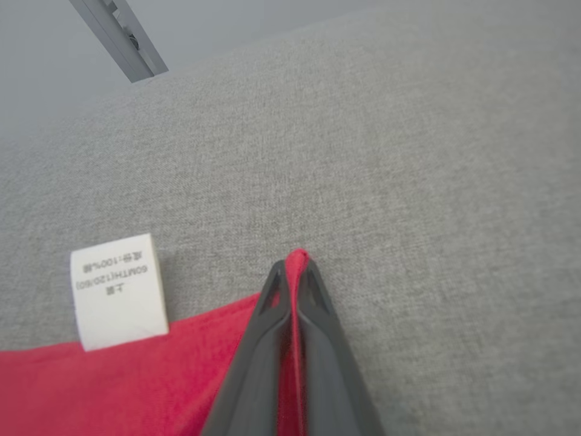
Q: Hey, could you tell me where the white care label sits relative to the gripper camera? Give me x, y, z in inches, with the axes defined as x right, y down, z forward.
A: (-2.2, 0.7, 3.8)
